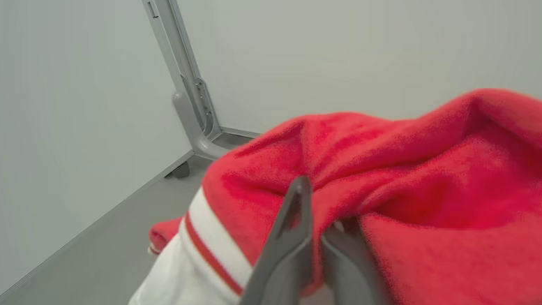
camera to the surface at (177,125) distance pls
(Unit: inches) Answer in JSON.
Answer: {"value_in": 37.0}
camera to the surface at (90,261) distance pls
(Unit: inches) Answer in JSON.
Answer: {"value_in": 33.5}
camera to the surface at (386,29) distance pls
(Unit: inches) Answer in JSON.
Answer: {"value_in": 25.3}
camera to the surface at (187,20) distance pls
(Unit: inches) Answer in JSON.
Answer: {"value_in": 35.9}
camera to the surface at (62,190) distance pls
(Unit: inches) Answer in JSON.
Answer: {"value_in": 29.3}
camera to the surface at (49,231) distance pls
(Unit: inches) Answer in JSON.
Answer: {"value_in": 29.1}
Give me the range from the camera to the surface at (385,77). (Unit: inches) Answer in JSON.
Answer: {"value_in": 27.4}
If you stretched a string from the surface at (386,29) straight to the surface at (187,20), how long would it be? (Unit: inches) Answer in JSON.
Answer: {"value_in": 20.5}
